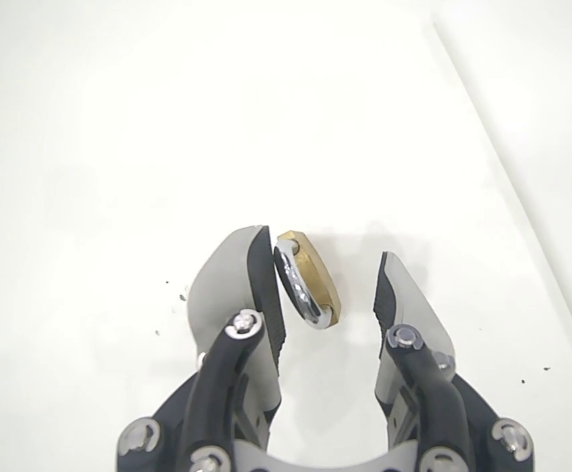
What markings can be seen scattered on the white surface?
Small dark specks
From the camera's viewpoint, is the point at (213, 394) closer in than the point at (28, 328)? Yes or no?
Yes.
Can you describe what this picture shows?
A robot gripper with two open fingers is positioned around a small brass-coloured and silver metal item on a white surface.
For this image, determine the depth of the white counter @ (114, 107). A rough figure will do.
20 cm.
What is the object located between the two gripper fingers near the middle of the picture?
A brass padlock with a silver shackle
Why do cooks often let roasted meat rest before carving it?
Resting helps the meat hold on to its juices when it is cut.
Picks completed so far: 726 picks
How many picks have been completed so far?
So far, 726 picks have been completed.
